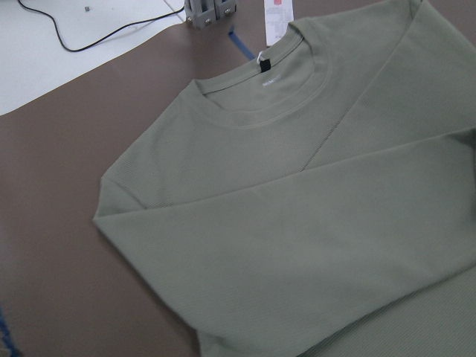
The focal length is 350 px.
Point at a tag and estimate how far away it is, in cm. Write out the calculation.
Pixel: (278, 26)
Edges: (265, 23), (288, 22)
Size in pixels = sqrt((288 - 265)**2 + (23 - 22)**2) = 23 px
Physical size ~ 3.1 cm
Distance from the camera = focal length * physical size / size in pixels = 350 * 3.1 / 23 = 47.2 cm
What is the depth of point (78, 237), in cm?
36.6
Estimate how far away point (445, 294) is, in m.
0.321
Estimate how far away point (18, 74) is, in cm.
61.3
